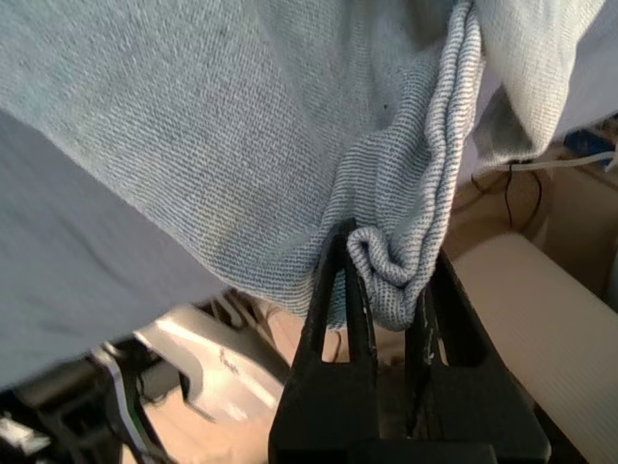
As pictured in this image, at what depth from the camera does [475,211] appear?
101.4cm

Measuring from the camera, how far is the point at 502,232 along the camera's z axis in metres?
1.040

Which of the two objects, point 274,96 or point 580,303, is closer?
point 274,96

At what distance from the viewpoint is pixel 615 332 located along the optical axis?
2.608 feet

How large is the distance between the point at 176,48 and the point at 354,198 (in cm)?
7.4

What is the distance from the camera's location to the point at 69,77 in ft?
0.427

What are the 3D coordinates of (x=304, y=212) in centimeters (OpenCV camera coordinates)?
(-0.1, -0.7, 15.4)

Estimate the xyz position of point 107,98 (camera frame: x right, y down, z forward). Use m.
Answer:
(-0.062, -0.041, 0.134)

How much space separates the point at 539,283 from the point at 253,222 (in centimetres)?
95.2

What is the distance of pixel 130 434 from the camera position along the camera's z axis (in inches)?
30.59

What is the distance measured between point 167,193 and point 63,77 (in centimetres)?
4.4

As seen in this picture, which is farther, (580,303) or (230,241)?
(580,303)

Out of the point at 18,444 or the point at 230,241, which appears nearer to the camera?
the point at 230,241

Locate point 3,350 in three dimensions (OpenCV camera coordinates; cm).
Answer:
(-12.5, 4.9, 18.1)

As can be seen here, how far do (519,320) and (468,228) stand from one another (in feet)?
0.866

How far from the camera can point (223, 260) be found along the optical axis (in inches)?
5.90

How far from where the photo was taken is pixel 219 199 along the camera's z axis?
0.488 ft

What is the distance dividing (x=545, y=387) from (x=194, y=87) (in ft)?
2.897

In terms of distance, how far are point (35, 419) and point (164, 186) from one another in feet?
2.663

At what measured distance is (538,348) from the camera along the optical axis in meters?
0.817

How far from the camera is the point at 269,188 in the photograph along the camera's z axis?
0.152m
